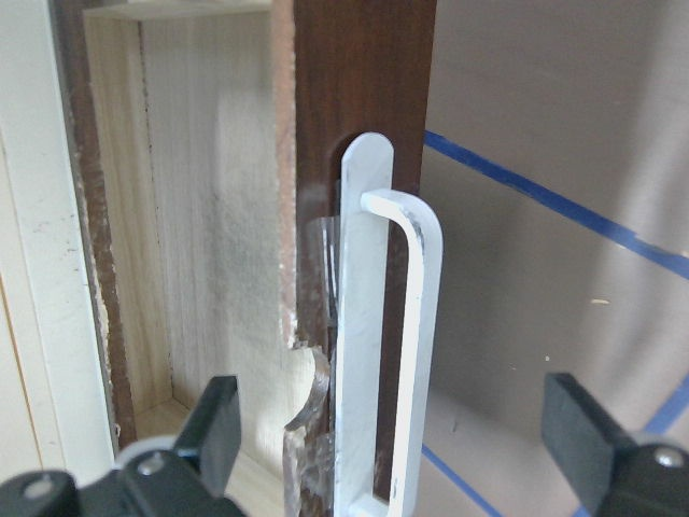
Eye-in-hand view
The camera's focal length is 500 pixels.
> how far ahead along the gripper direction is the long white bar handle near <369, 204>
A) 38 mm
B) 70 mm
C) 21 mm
A)
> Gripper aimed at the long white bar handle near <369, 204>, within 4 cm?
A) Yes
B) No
B)
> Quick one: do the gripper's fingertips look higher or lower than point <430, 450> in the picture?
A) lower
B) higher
B)
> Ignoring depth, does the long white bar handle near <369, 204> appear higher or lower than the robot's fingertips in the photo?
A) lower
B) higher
B)
